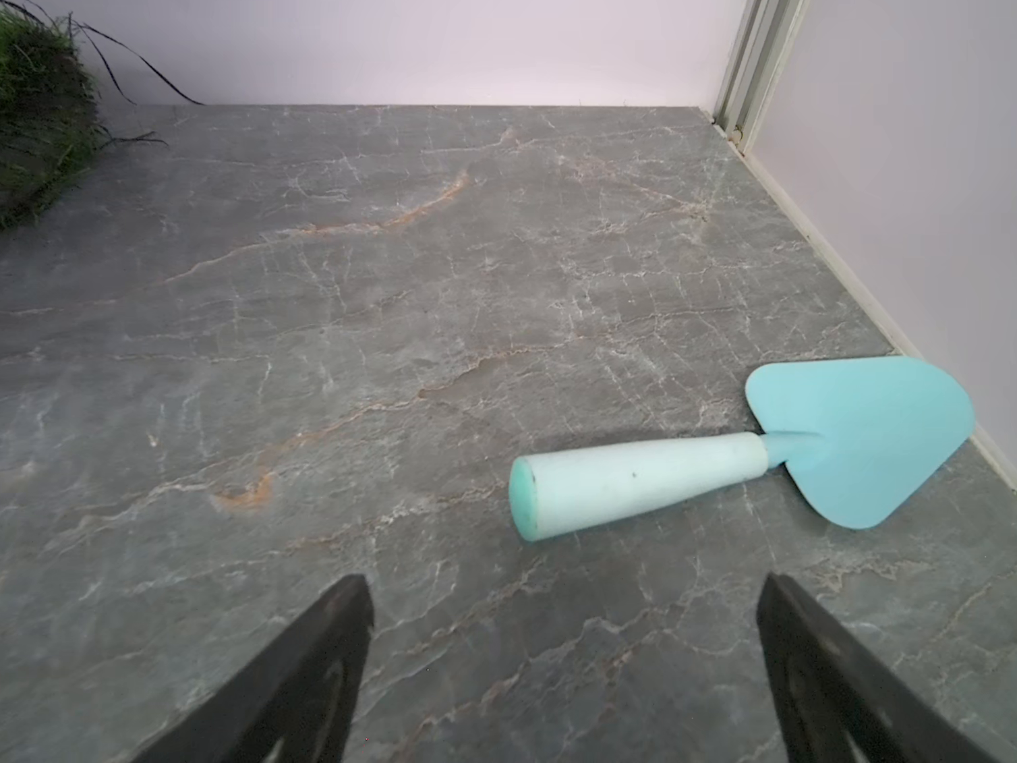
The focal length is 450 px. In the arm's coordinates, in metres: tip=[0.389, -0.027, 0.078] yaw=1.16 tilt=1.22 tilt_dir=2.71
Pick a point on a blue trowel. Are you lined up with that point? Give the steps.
Blue trowel: pixel (750, 458)
Going straight down, the gripper lands at: (551, 670)
Gap right in the image ≈ 0.078 m
Gap up in the image ≈ 0.067 m
Image right, in the arm's axes = (cos(yaw), sin(yaw)) = (cos(1.16), sin(1.16)) = (0.399, 0.917)
Image up, in the arm's axes = (-sin(yaw), cos(yaw)) = (-0.917, 0.399)
Move = gap right · image right + gap up · image up = 0.078 · (0.399, 0.917) + 0.067 · (-0.917, 0.399) = (-0.030, 0.098) m
Target = tip + move = (0.389, -0.027) + (-0.030, 0.098) = (0.359, 0.071) m
Length of the move = √((-0.030)² + 0.098²) = 0.102 m
Lined up (within 0.02 m)? 0.102 ≥ 0.02, so no
